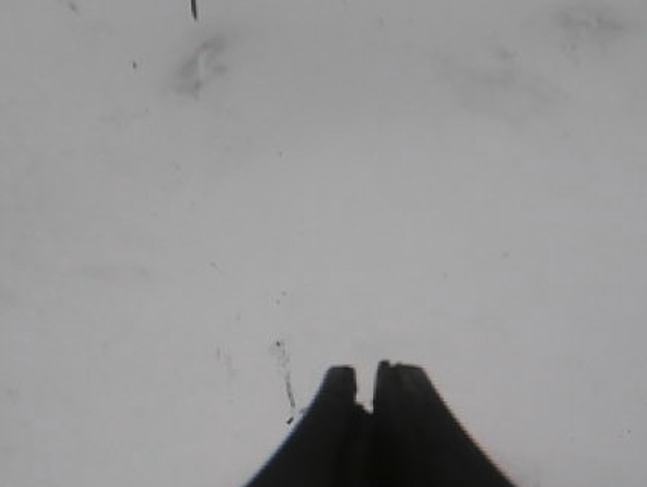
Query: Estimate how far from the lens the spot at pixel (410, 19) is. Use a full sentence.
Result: The spot at pixel (410, 19) is at a depth of 338 millimetres.
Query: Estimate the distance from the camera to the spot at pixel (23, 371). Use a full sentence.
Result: The distance from the camera to the spot at pixel (23, 371) is 281 millimetres.
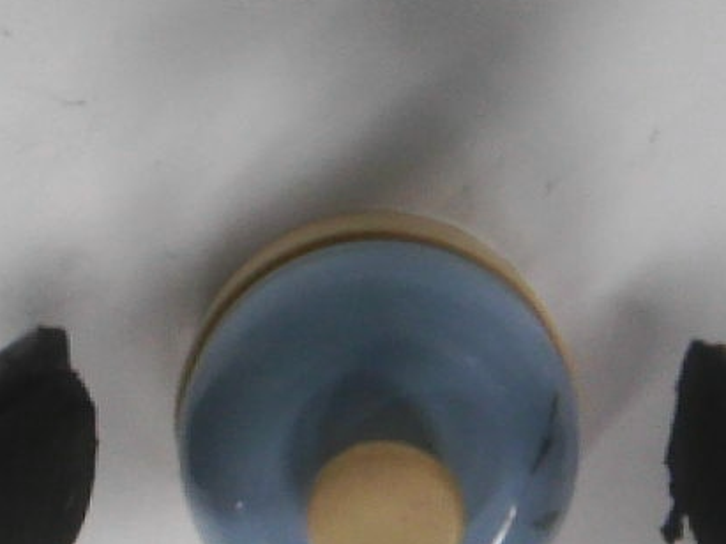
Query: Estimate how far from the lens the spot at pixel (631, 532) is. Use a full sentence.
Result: The spot at pixel (631, 532) is at a depth of 158 millimetres.
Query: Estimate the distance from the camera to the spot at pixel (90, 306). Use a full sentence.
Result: The distance from the camera to the spot at pixel (90, 306) is 150 millimetres.
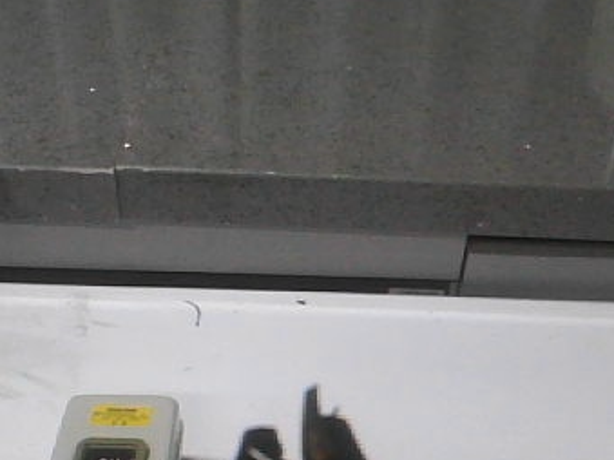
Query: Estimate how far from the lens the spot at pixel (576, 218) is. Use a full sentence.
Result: The spot at pixel (576, 218) is at a depth of 557 millimetres.
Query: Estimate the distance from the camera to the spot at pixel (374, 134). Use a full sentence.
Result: The distance from the camera to the spot at pixel (374, 134) is 593 millimetres.
